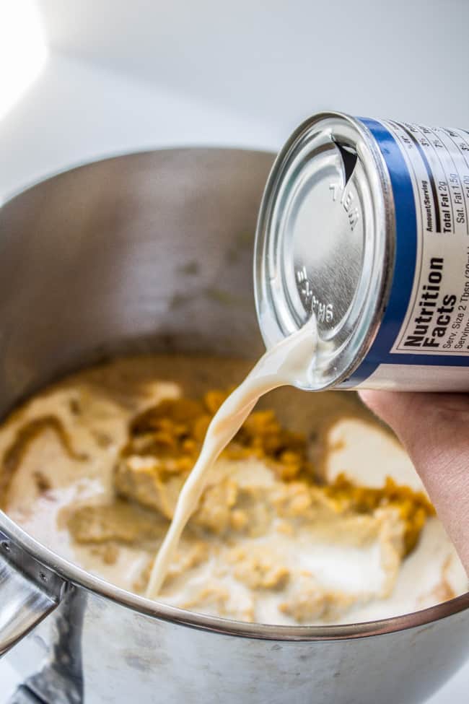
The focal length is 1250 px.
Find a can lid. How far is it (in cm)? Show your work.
Position in the image: (326, 242)
Endpoints: (320, 388), (330, 113)
Size in pixels = √((330 - 320)² + (388 - 113)²) = 275 px
Physical size ≈ 7.3 cm
Depth = focal length · physical size / size in pixels = 1250 · 7.3 / 275 = 33.2 cm
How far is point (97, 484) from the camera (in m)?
0.472
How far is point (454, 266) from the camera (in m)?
0.294
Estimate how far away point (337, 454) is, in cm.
49.8
